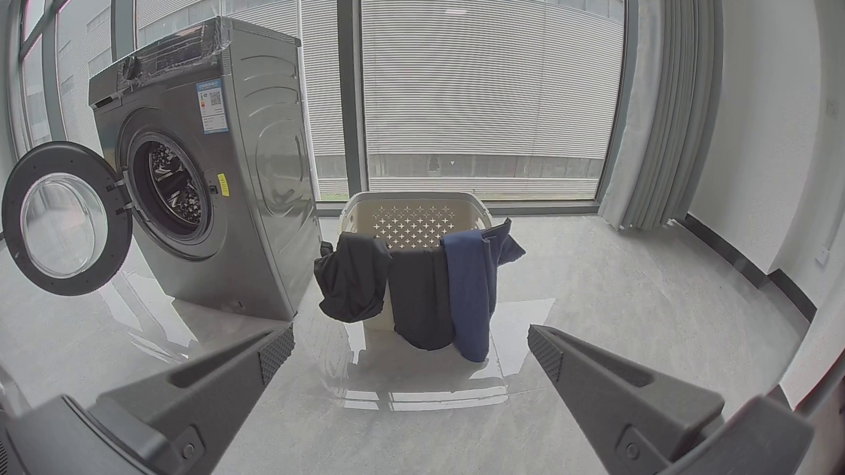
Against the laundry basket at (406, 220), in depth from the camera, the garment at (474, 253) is closer.
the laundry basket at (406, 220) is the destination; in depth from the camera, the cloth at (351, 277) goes farther
